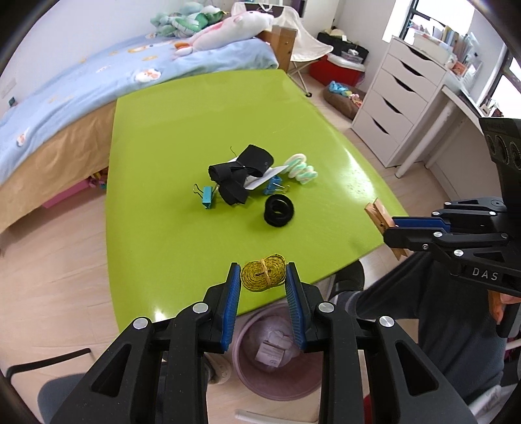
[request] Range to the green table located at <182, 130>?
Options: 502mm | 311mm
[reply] 311mm
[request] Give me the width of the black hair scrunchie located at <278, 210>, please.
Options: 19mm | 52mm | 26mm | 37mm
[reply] 37mm
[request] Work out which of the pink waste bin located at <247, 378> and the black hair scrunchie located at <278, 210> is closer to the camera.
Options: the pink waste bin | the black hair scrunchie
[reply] the black hair scrunchie
